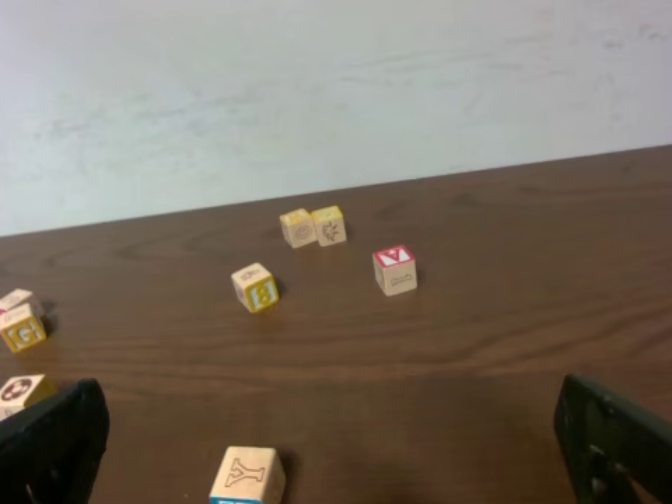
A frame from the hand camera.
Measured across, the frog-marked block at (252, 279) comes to 3.4 cm.
